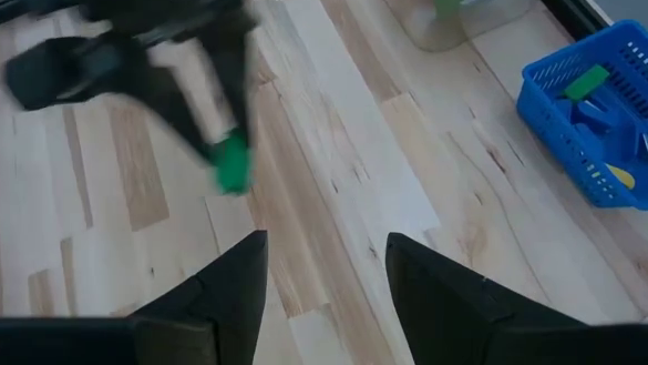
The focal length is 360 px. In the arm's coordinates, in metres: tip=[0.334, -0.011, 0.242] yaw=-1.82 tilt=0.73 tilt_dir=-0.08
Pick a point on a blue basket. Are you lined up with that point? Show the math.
Blue basket: pixel (615, 49)
Spot straight below the gripper: (345, 296)
Offset right in the picture ≈ 0.267 m
Offset up in the picture ≈ 0.221 m
Picture right, in the arm's axes = (cos(yaw), sin(yaw)) = (cos(-1.82), sin(-1.82)) = (-0.247, -0.969)
Picture up, in the arm's axes = (-sin(yaw), cos(yaw)) = (0.969, -0.247)
Move = offset right × picture right + offset up × picture up = 0.267 × (-0.247, -0.969) + 0.221 × (0.969, -0.247) = (0.148, -0.313) m
Goal = tip + move = (0.334, -0.011) + (0.148, -0.313) = (0.482, -0.324) m
Length of the move = √(0.148² + (-0.313)²) = 0.346 m
Lined up (within 0.02 m)? 0.346 ≥ 0.02, so no
